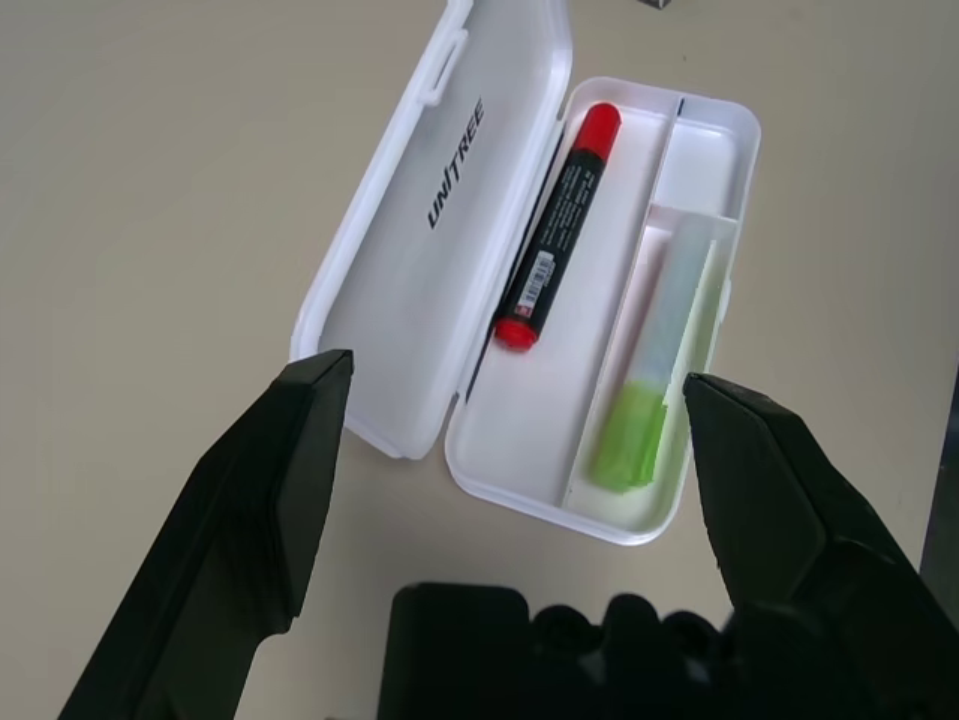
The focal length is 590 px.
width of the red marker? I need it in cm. 1.7 cm.
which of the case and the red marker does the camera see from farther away The red marker.
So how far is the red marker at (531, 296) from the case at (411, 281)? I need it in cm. 5.9 cm.
